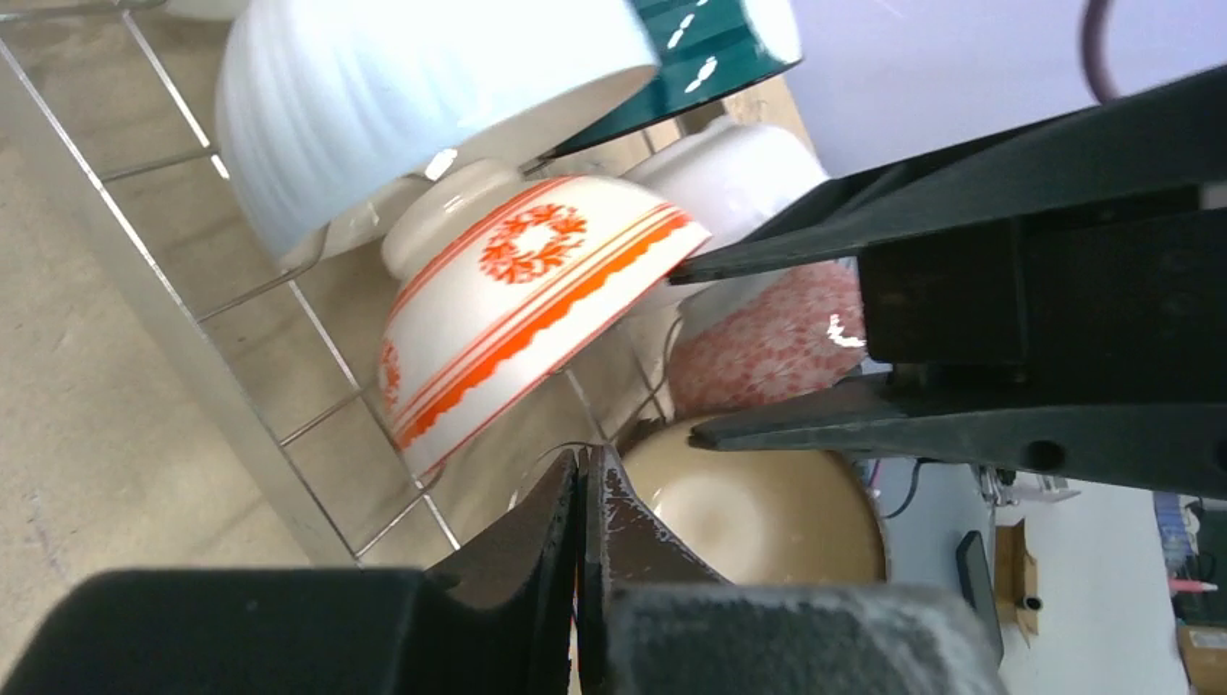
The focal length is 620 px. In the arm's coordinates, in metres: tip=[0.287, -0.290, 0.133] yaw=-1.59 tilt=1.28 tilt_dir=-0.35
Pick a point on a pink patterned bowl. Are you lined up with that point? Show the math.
Pink patterned bowl: pixel (773, 326)
Where the gripper would land if it went straight down: (349, 487)
Error right in the picture ≈ 0.095 m
Error up in the picture ≈ 0.059 m
Picture right, in the arm's axes = (cos(yaw), sin(yaw)) = (cos(-1.59), sin(-1.59)) = (-0.019, -1.000)
Picture up, in the arm's axes = (-sin(yaw), cos(yaw)) = (1.000, -0.019)
Move = error right · picture right + error up · picture up = 0.095 · (-0.019, -1.000) + 0.059 · (1.000, -0.019) = (0.057, -0.096) m
Target = tip + move = (0.287, -0.290) + (0.057, -0.096) = (0.344, -0.386) m
Distance to move = √(0.057² + (-0.096)²) = 0.112 m
Lined up (within 0.02 m)? 0.112 ≥ 0.02, so no
